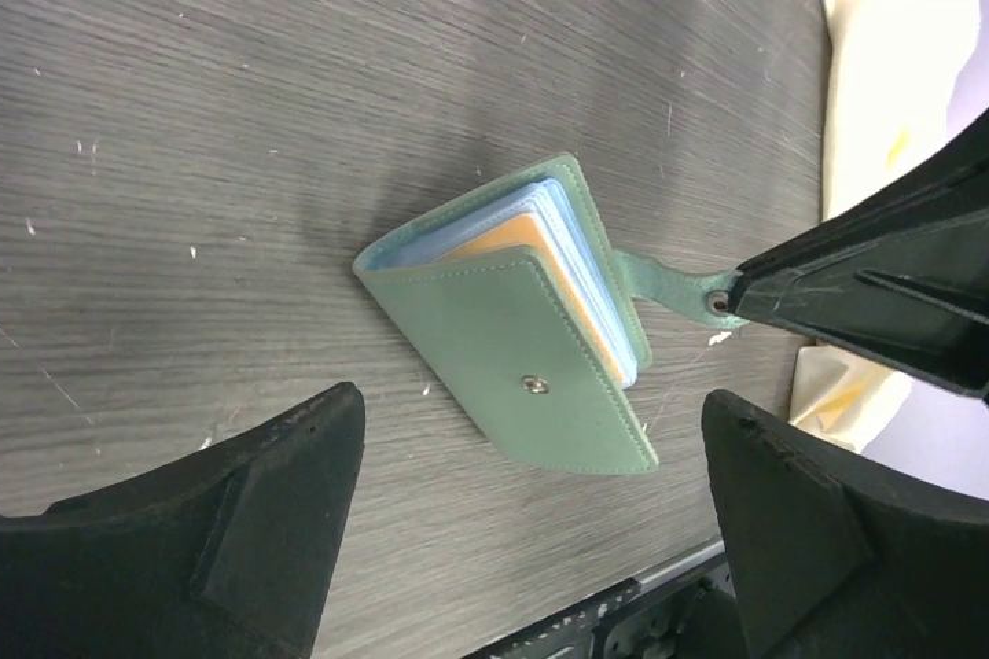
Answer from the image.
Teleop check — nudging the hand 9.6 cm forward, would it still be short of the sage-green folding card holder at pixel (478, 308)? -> No
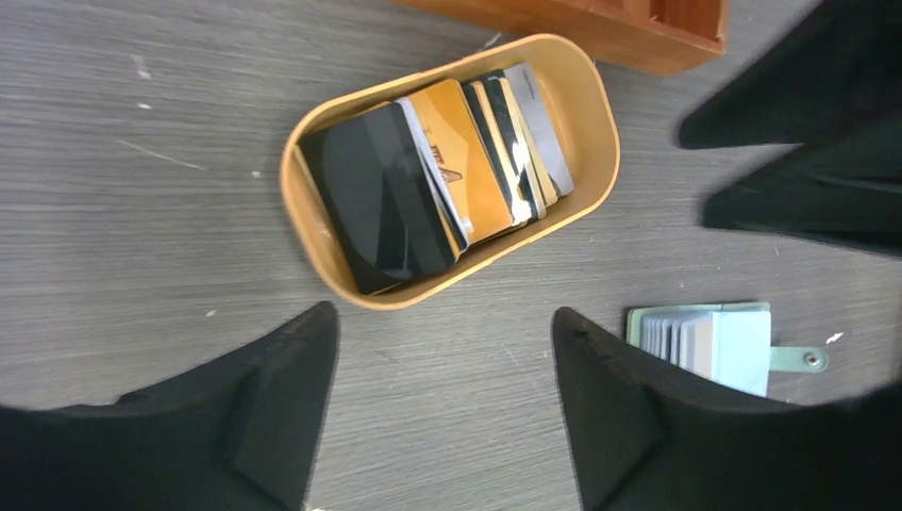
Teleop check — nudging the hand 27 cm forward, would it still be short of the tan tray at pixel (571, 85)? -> No
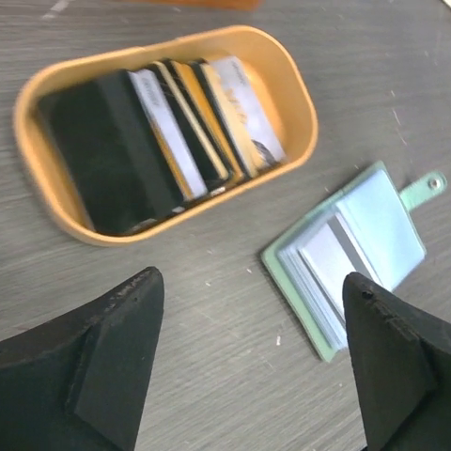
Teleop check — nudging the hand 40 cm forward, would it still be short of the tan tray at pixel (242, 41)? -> No
